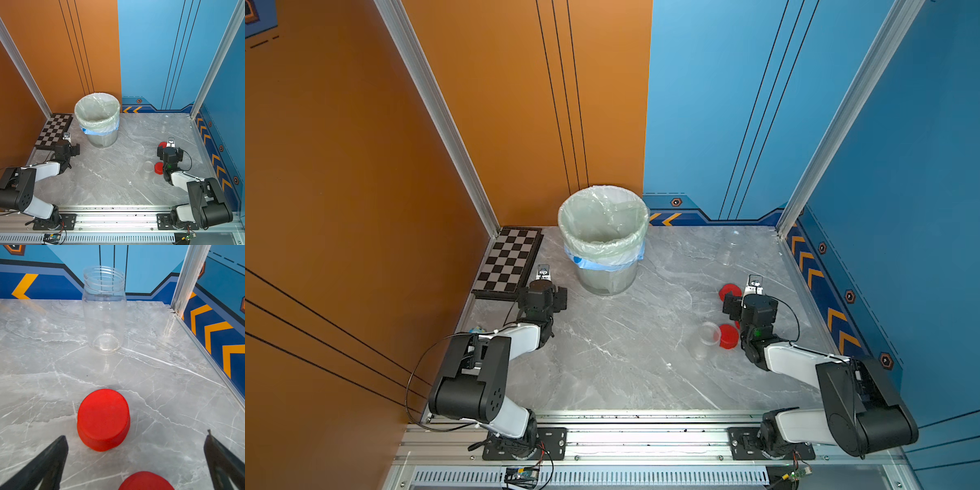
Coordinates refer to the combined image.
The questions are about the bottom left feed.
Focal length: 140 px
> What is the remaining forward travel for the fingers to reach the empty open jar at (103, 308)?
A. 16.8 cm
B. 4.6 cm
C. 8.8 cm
A
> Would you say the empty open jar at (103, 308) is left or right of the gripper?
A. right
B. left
B
